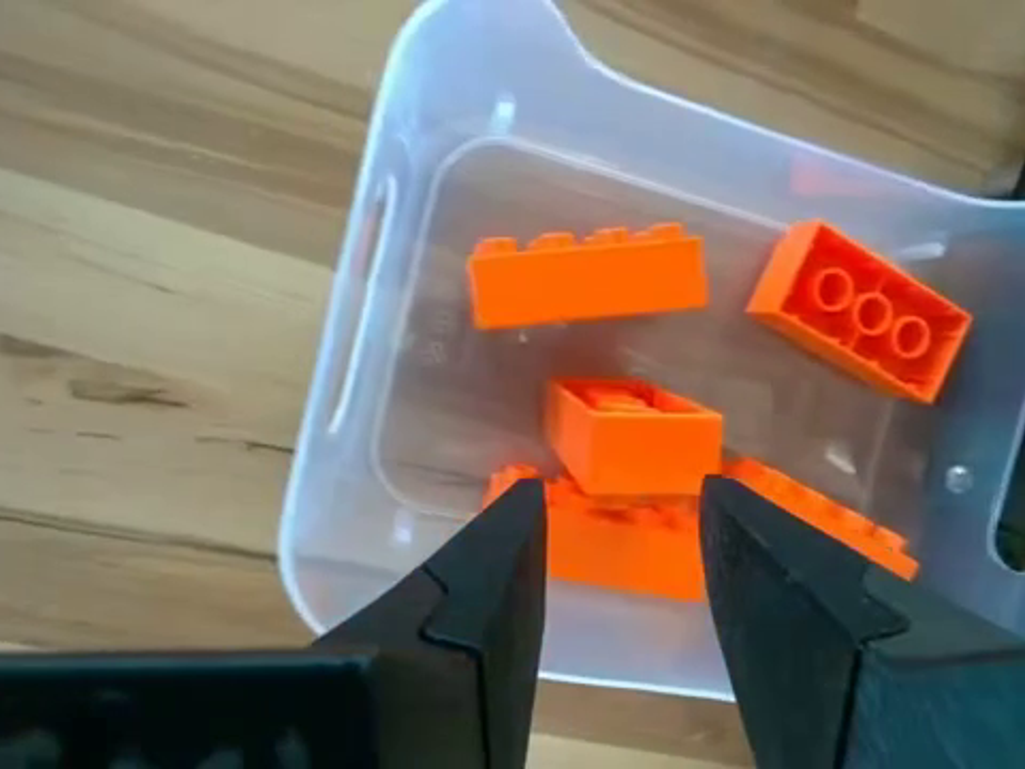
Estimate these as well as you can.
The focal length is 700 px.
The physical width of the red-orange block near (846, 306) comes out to 0.034 m.
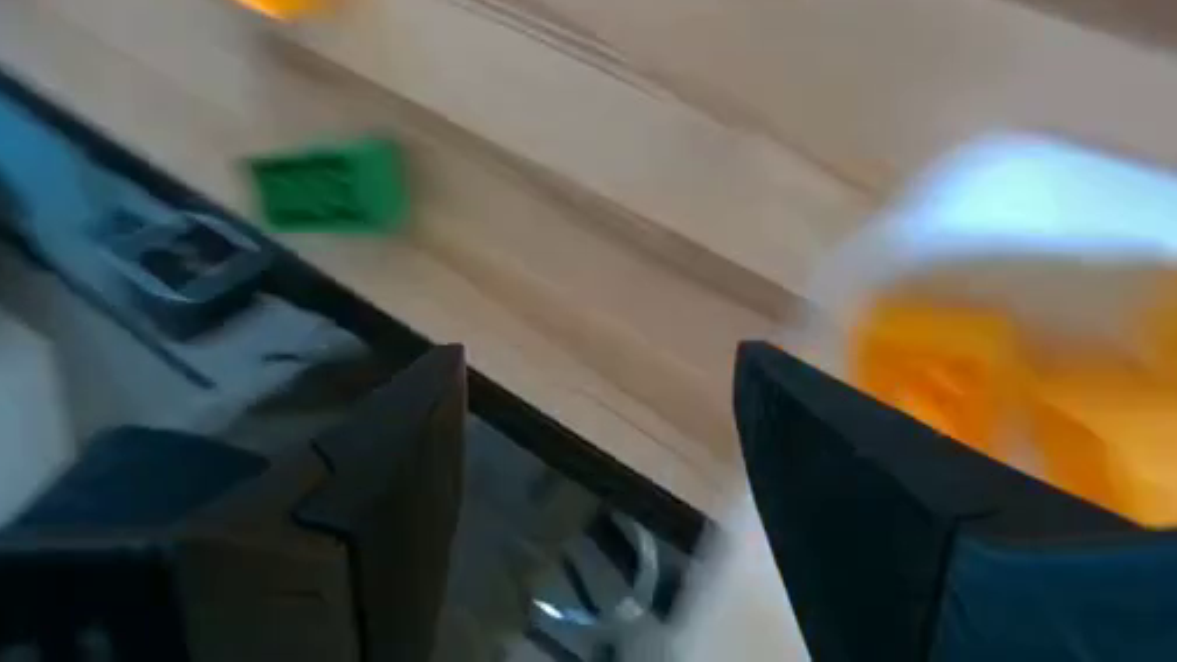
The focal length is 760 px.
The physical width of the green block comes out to 0.031 m.
